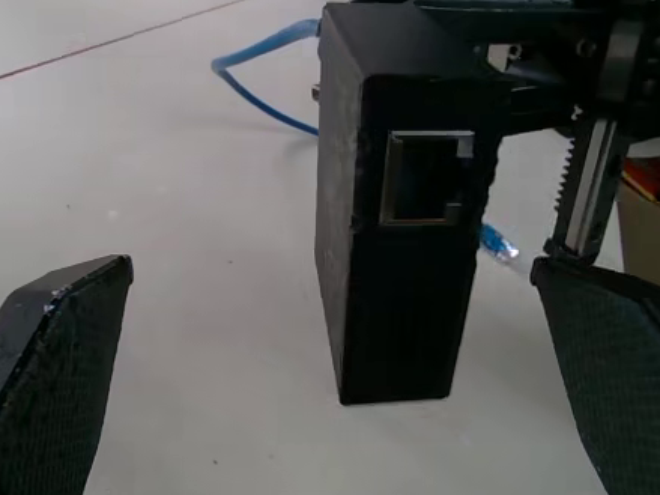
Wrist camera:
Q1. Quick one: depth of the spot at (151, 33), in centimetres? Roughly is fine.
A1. I'd say 39 centimetres.

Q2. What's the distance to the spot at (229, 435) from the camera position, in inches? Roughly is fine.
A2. Somewhere near 8 inches.

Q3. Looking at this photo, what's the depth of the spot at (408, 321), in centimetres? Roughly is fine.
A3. Approximately 10 centimetres.

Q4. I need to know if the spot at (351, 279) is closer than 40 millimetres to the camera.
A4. No.

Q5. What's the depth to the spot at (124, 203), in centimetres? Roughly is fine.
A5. 27 centimetres from the camera.

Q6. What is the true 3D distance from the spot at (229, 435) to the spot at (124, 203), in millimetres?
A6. Roughly 120 millimetres in a straight line.

